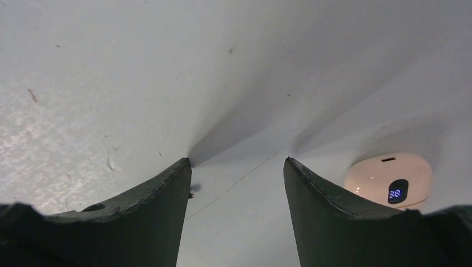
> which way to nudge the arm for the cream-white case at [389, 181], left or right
Right
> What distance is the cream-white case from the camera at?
Approximately 14.4 cm
